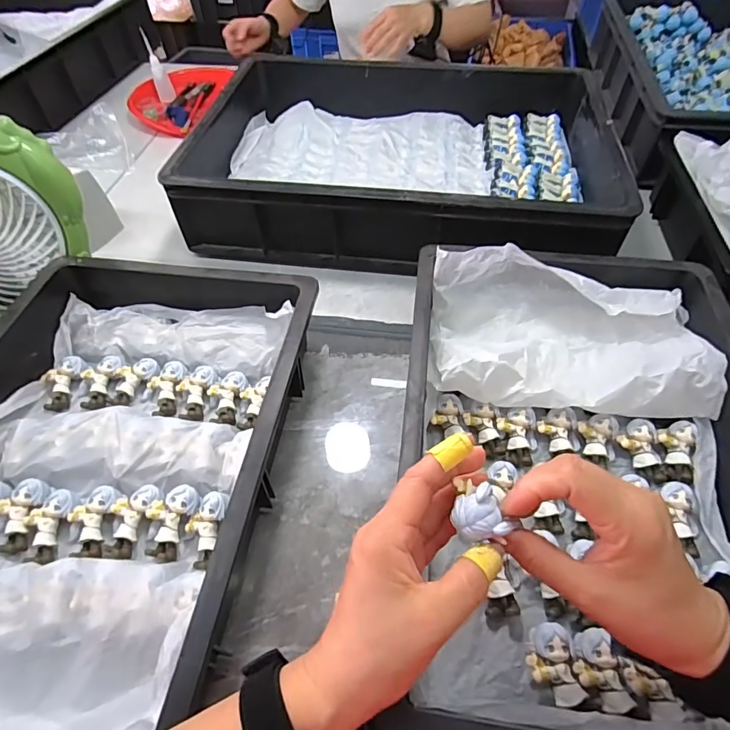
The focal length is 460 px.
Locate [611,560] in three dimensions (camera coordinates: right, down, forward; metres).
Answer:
(0.123, 0.098, 0.228)

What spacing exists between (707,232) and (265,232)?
0.542m

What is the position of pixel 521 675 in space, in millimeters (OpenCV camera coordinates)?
(117, 232, 341)

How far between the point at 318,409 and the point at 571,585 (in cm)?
30.7

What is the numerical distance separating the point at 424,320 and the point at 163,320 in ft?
0.990

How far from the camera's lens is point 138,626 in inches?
13.28

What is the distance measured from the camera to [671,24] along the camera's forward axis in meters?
0.897

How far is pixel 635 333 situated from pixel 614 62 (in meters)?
0.665

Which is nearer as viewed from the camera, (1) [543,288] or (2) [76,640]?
(2) [76,640]

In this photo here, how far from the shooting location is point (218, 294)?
1.668ft

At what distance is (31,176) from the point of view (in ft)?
1.482

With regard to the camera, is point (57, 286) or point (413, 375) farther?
point (57, 286)

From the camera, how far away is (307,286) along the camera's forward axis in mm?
477

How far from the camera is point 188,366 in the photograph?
0.494 meters

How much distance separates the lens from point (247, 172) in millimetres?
720

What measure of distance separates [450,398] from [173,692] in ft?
1.055

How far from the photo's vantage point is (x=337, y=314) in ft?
1.910

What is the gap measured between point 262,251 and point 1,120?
0.291m

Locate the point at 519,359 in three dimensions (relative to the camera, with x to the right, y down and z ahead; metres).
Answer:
(0.158, -0.005, 0.465)

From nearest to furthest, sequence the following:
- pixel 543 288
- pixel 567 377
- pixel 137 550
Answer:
pixel 137 550 → pixel 567 377 → pixel 543 288

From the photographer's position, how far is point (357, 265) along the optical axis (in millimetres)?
627

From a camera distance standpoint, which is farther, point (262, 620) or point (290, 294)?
point (290, 294)

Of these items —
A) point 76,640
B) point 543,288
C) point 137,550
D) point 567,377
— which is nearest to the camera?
point 76,640
